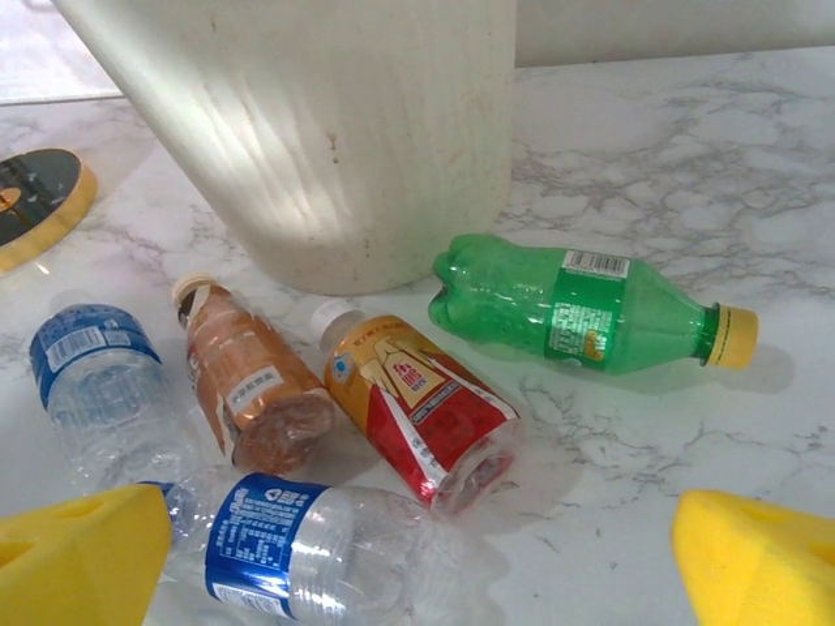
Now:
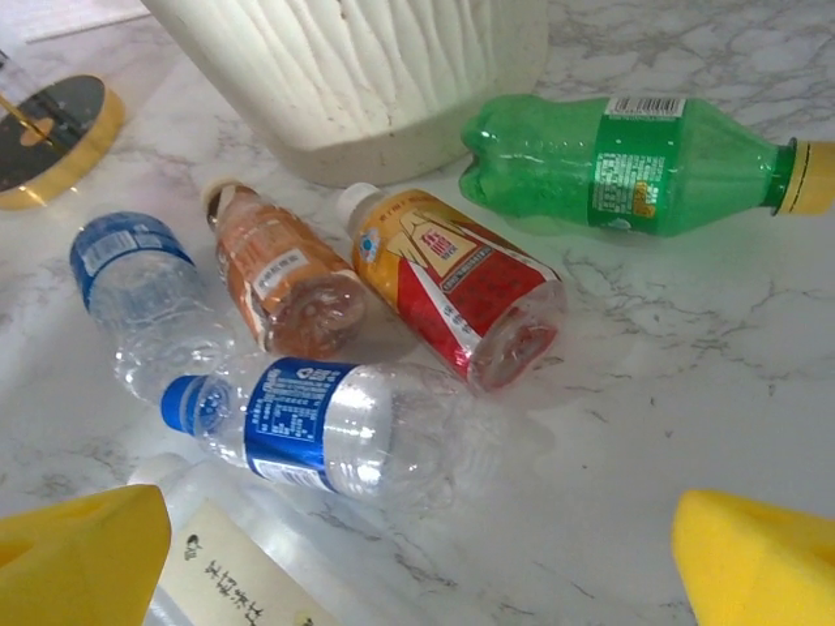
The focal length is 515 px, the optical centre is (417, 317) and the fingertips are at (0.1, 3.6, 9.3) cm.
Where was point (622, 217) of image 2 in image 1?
[574, 357]
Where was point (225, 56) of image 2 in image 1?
[218, 177]
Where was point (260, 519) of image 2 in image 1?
out of view
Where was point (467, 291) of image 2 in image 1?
[435, 425]
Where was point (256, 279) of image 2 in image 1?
[230, 394]
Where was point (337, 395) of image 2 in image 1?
[305, 523]
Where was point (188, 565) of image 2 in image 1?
out of view
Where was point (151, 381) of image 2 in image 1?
[108, 489]
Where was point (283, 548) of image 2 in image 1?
out of view
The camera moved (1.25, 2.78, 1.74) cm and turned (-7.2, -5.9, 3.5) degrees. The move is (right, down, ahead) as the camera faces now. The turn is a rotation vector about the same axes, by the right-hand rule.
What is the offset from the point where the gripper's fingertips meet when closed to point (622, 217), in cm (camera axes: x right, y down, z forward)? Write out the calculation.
In image 1: (574, 357)
Lens distortion: small
With the camera's turn undone = (574, 357) rotated by (7.2, 5.9, -3.5) degrees = (634, 281)
Shift in y = 281 - 217 = 64 px
Pixels from centre = 281 - 317 = -36 px
Depth = (focal length · move down - pixels from centre · move ahead) / shift = (515 · 2.78 - (-36) · 1.74) / 64 = (1431.7 - (-62.64)) / 64 = 1494.34 / 64 = 23.3 cm
Right of the camera = (x - centre x) · depth / focal length = (622 - 417) · 23.3 / 515 = 9.3 cm
Down from the camera = (y - centre y) · depth / focal length = (217 - 317) · 23.3 / 515 = -4.5 cm
Offset = (right, down, depth) - fingertips = (9.3, -4.5, 23.3) - (0.1, 3.6, 9.3) = (9.2, -8.1, 14.0) cm
If I closed now, would that point be between the fingertips? no
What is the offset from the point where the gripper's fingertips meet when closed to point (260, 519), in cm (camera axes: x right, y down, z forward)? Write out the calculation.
In image 1: out of view, so can't triangulate
Estimated depth ≈ 19.7 cm
Right of the camera = (x - centre x) · depth / focal length = (260 - 417) · 19.7 / 515 = -6.0 cm
Down from the camera = (y - centre y) · depth / focal length = (519 - 317) · 19.7 / 515 = 7.7 cm
Offset = (right, down, depth) - fingertips = (-6.0, 7.7, 19.7) - (0.1, 3.6, 9.3) = (-6.1, 4.1, 10.4) cm
If I closed now, would that point be between the fingertips? no
